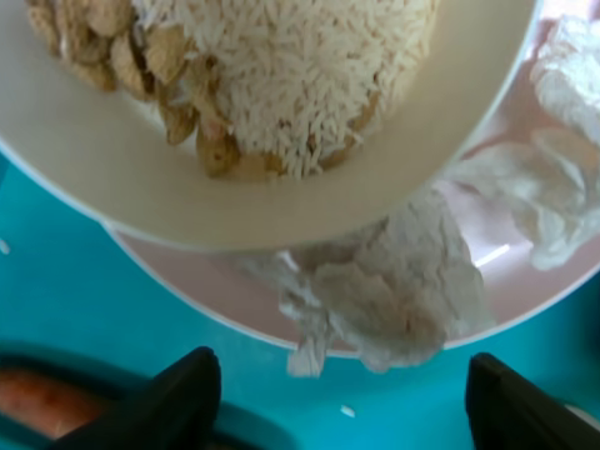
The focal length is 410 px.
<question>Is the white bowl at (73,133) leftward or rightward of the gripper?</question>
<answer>left</answer>
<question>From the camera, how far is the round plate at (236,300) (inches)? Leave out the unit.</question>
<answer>5</answer>
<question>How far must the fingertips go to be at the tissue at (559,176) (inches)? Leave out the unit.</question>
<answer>3</answer>
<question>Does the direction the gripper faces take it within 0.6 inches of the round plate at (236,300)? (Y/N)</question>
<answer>N</answer>
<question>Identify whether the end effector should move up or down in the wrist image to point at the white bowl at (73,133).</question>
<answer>up</answer>
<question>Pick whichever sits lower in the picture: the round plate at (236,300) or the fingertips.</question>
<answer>the fingertips</answer>
